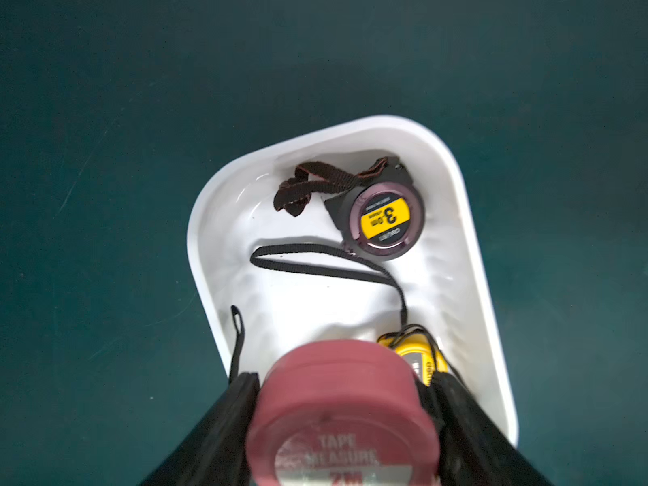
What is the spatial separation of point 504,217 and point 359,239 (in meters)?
0.134

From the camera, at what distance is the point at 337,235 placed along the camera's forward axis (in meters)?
0.218

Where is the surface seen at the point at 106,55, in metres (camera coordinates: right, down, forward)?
(-0.154, -0.126, 0.204)

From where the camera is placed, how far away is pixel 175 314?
22.8cm

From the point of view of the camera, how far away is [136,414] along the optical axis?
23.8cm

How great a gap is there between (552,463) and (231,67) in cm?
43.1

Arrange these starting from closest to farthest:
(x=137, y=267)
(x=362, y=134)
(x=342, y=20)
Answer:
(x=362, y=134), (x=342, y=20), (x=137, y=267)

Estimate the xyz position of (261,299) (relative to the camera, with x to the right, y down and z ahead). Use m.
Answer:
(-0.048, 0.041, 0.221)

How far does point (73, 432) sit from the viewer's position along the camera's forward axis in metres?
0.240

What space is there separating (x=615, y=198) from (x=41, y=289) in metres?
0.474

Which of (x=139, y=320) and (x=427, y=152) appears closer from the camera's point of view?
(x=427, y=152)

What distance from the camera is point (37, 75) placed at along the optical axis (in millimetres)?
206

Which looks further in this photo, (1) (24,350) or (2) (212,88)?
(1) (24,350)

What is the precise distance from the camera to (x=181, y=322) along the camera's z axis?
0.229m

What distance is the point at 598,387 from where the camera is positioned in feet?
0.781

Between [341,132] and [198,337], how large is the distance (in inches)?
7.36

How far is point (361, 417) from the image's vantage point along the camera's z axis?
0.225 feet

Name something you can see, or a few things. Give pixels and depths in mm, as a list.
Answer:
- storage box (471, 236): 155 mm
- yellow label (386, 219): 182 mm
- pink tape measure (341, 412): 68 mm
